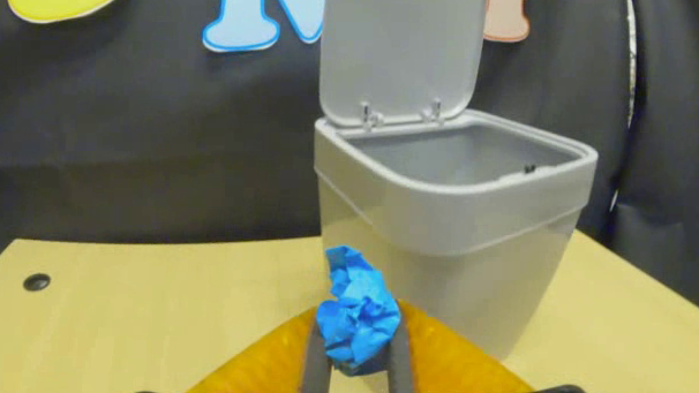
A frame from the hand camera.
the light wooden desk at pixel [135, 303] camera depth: 0.481 m
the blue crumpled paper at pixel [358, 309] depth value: 0.127 m
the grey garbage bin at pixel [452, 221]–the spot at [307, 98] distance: 0.505 m
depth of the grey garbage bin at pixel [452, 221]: 0.216 m
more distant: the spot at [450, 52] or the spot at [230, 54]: The spot at [230, 54]
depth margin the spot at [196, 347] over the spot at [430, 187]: 0.201 m
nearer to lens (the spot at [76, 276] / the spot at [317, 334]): The spot at [317, 334]
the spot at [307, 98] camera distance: 0.649 m
